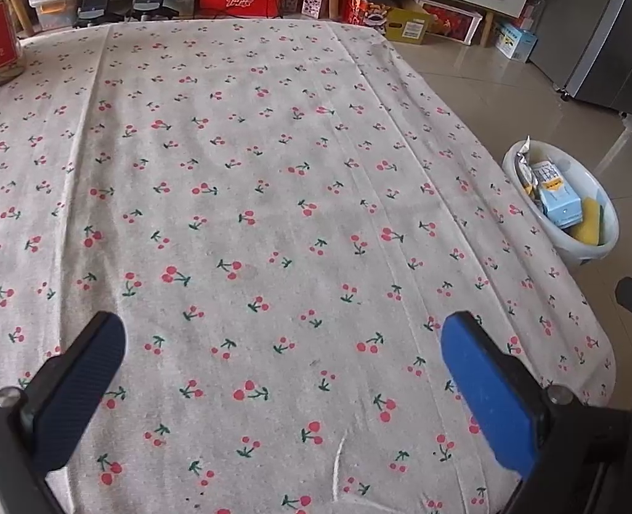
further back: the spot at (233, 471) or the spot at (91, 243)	The spot at (91, 243).
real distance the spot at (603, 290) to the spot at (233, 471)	97.3 cm.
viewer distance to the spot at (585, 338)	27.0 cm.
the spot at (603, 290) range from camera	76.2 cm.
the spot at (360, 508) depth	17.3 cm.
